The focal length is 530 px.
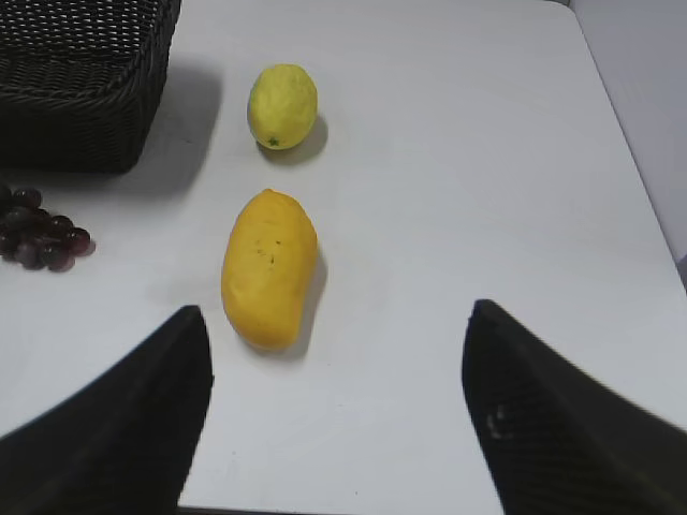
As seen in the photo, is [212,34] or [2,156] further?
[212,34]

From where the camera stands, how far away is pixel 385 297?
1.253ft

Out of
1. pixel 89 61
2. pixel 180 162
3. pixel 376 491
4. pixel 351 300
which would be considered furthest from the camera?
pixel 89 61

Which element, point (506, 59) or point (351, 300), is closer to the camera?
point (351, 300)

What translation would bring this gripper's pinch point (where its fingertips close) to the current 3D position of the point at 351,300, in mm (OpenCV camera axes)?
(5, 20, 258)

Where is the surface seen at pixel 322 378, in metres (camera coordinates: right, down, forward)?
(-0.015, 0.091, 0.343)

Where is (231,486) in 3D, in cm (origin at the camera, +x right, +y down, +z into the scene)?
(-6.5, 14.1, 30.1)

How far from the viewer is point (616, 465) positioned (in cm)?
6.1

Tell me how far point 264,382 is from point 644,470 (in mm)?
299

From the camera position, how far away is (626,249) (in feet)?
1.390

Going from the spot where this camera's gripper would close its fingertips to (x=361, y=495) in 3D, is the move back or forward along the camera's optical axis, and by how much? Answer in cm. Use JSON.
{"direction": "forward", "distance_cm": 18.1}

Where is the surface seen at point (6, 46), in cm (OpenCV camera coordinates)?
(-32.4, -18.3, 50.6)

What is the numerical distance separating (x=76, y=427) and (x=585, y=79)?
0.592 meters

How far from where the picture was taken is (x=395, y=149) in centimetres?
47.6

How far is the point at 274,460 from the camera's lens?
1.019 feet

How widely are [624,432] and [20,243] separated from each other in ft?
1.335

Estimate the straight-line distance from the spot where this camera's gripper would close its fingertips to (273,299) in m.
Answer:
0.210

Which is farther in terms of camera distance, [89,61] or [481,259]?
[89,61]

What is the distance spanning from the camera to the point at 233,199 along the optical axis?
1.407 ft

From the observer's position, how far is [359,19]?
59.8cm

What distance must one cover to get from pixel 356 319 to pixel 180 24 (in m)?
0.397

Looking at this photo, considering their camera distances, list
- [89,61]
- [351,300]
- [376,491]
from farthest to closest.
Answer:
[89,61] > [351,300] > [376,491]

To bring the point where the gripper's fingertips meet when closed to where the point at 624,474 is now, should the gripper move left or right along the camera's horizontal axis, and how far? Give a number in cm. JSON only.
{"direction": "right", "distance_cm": 3.2}

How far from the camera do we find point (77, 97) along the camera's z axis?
0.348m

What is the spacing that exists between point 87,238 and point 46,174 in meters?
0.088

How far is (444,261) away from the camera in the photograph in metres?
0.405

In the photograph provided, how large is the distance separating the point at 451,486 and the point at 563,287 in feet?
0.568
